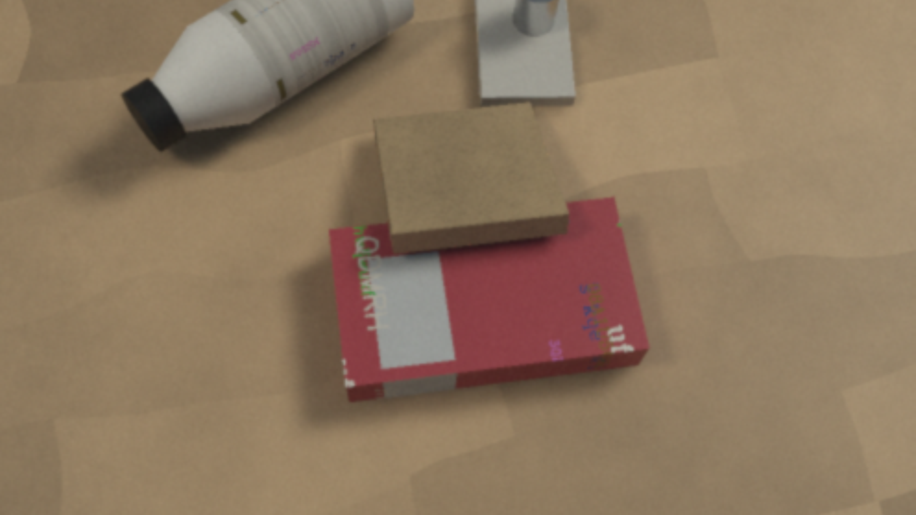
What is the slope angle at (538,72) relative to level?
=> 0 degrees.
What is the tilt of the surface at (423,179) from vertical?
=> 68 degrees.
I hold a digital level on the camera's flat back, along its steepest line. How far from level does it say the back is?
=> 25 degrees.
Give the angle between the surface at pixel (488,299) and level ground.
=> 0 degrees.
